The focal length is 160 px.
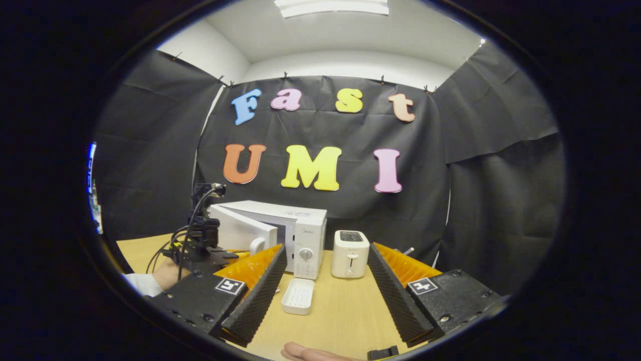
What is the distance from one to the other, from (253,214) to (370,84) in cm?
130.8

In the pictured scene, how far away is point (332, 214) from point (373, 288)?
545 millimetres

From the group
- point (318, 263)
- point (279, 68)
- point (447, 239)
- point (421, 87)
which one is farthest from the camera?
point (279, 68)

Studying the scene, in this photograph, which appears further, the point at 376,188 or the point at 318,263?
the point at 376,188

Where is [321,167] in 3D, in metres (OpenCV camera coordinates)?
(-0.001, -0.117, 0.961)

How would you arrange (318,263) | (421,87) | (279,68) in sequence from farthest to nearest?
(279,68)
(421,87)
(318,263)

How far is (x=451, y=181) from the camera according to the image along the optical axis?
79.9 centimetres

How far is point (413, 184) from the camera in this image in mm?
880

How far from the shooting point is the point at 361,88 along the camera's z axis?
1.02m

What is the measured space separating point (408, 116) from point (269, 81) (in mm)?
1178

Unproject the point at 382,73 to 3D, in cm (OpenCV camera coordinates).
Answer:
(59.6, -122.8, 112.8)

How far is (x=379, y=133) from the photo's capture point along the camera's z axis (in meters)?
0.95

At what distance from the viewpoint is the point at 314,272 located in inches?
17.41

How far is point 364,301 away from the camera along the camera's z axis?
1.114ft

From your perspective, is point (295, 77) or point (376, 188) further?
point (295, 77)

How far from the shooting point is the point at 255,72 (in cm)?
126.6

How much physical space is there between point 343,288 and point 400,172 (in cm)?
78.7

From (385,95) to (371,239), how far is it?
117.7 cm

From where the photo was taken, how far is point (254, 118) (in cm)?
102.0

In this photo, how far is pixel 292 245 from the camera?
0.46 m

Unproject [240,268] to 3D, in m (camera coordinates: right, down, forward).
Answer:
(-0.060, 0.071, 0.092)

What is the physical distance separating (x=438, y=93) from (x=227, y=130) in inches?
67.30

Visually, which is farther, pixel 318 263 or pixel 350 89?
pixel 350 89
